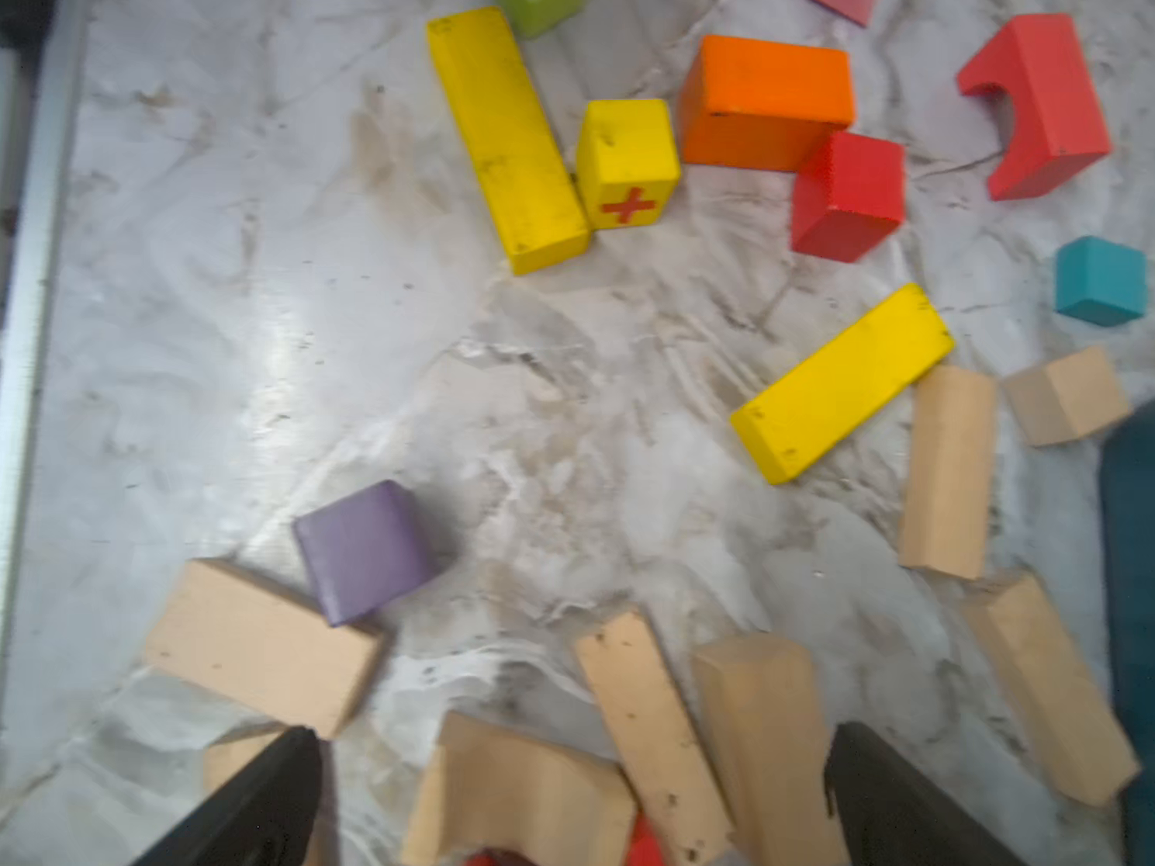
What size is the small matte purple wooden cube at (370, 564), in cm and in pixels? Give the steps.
Real span ≈ 3.0 cm
Edge pixels: (342, 498), (387, 601)
Apparent span = √((387 − 342)² + (601 − 498)²) = 112 px
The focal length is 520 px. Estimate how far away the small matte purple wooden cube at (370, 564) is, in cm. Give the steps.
Depth = focal length × real span ÷ apparent span = 520 × 3.0 ÷ 112 = 13.9 cm
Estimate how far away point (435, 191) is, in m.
0.20
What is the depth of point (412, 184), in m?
0.20
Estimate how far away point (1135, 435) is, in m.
0.21
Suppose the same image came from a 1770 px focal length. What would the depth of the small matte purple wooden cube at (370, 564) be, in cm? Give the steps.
Depth = focal length × real span ÷ apparent span = 1770 × 3.0 ÷ 112 = 47.4 cm
